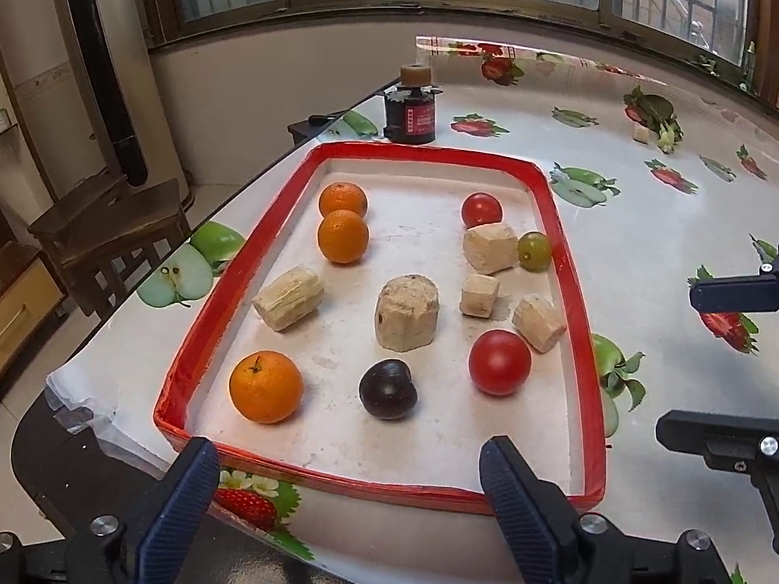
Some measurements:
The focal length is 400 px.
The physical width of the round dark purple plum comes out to 2.5 cm.
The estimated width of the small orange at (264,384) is 3.4 cm.
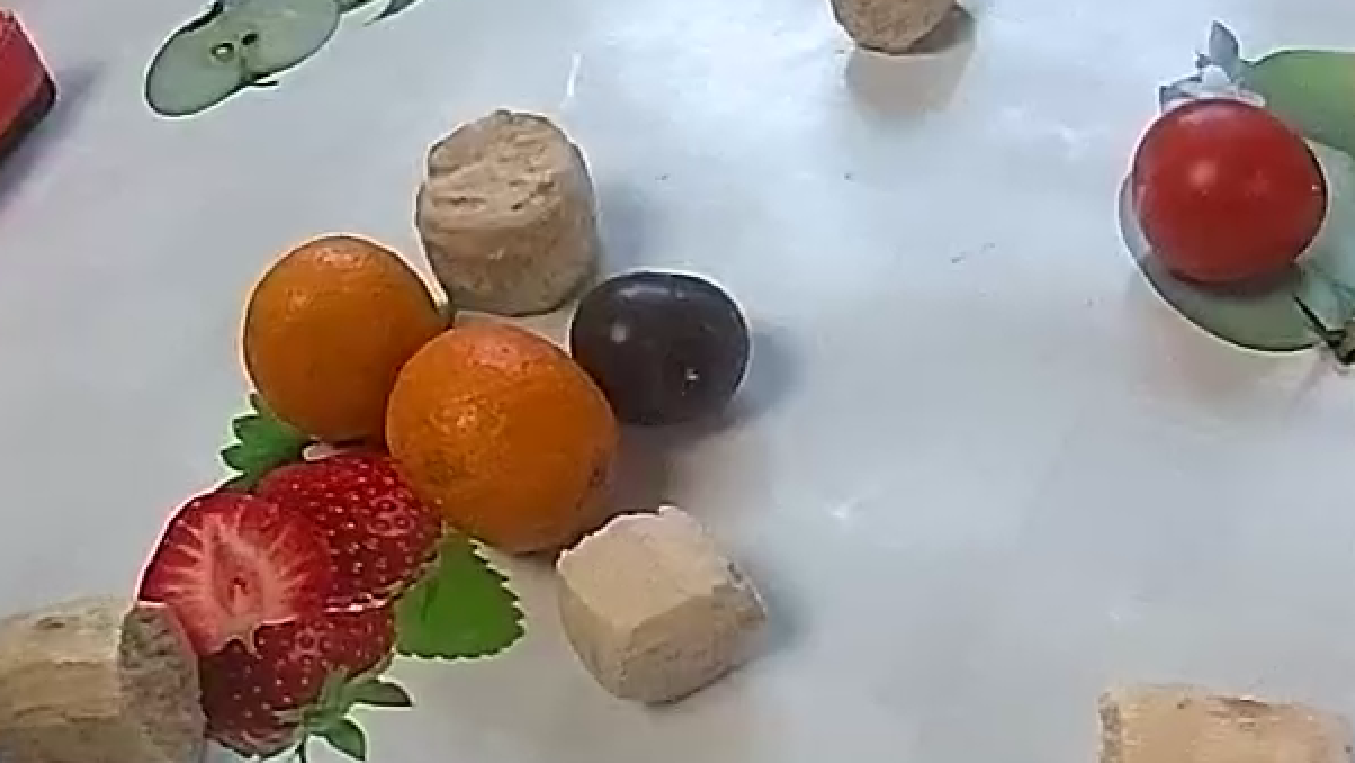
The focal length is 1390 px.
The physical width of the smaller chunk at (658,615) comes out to 2.4 cm.
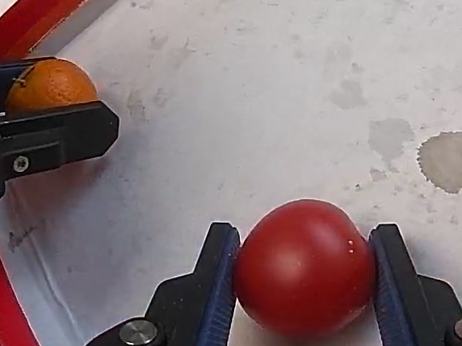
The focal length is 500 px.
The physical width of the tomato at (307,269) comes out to 3.1 cm.
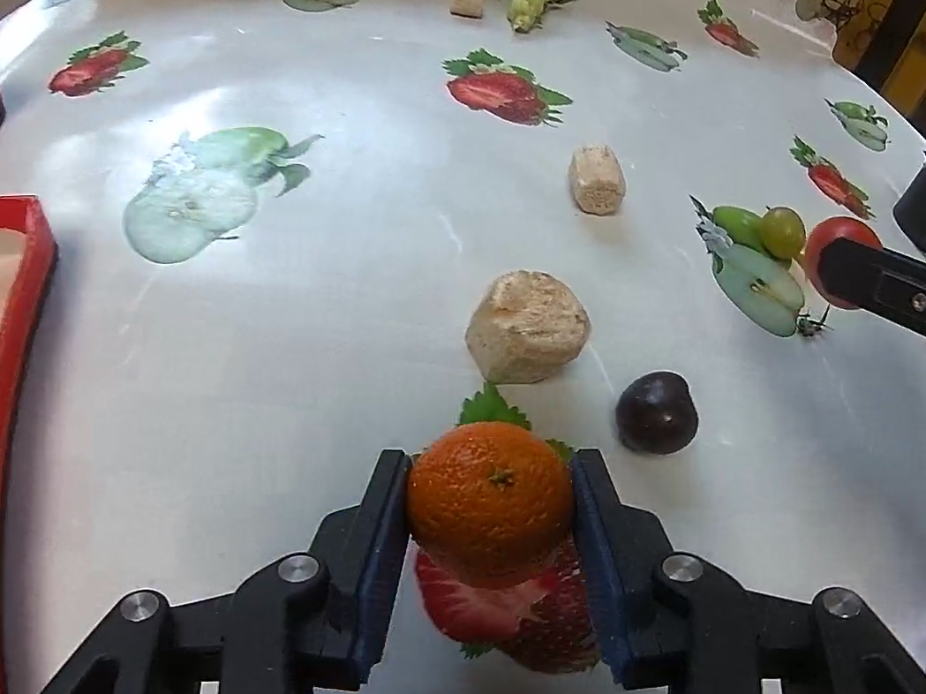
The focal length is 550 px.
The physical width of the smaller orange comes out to 3.3 cm.
